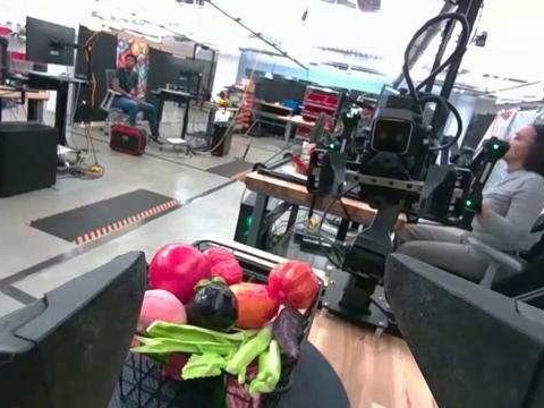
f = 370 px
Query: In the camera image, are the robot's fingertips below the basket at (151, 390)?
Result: No.
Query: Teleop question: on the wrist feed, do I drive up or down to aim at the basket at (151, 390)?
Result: Down.
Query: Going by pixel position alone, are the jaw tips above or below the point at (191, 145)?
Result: Below.
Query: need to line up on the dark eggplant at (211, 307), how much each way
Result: 45 mm left; 199 mm down.
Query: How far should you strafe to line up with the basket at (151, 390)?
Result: 125 mm left.
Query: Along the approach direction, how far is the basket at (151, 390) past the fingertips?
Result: 261 mm.
